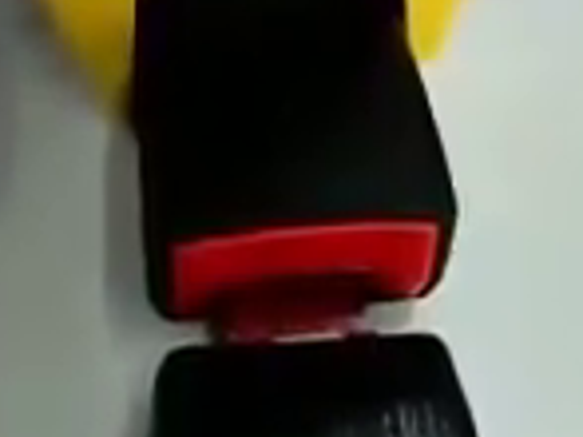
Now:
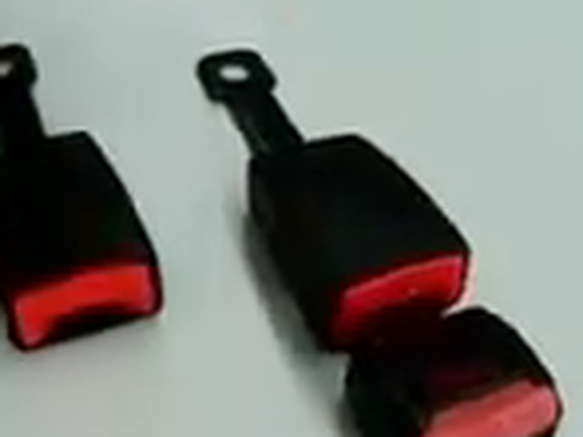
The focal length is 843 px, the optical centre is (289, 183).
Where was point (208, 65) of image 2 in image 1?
out of view
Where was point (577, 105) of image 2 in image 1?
out of view
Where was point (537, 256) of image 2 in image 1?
out of view
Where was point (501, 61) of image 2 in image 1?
out of view
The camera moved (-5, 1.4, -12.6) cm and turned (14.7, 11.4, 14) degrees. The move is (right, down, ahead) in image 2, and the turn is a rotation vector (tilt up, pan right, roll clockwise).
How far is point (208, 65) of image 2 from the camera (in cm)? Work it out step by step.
In image 1: out of view, so can't triangulate
Estimated depth ≈ 36.0 cm
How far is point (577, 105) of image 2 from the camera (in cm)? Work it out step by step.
In image 1: out of view, so can't triangulate
Estimated depth ≈ 37.5 cm
